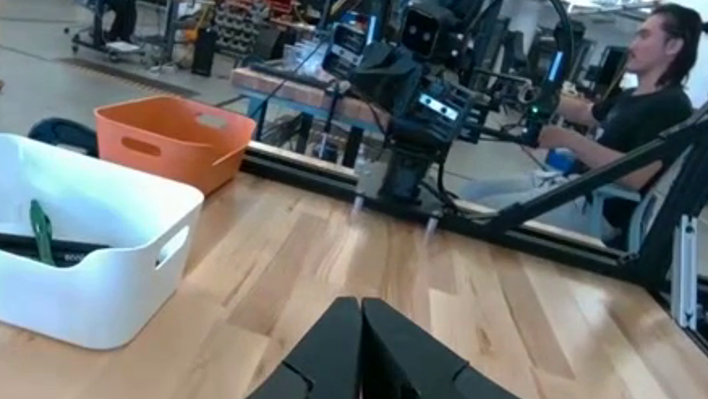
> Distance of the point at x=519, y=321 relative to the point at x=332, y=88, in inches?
53.6
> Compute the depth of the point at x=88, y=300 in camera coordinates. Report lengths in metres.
0.316
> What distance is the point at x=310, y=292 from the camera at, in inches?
19.2
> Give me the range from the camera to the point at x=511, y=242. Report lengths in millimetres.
757
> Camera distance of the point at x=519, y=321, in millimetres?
547
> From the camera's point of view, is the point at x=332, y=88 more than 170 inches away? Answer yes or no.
no
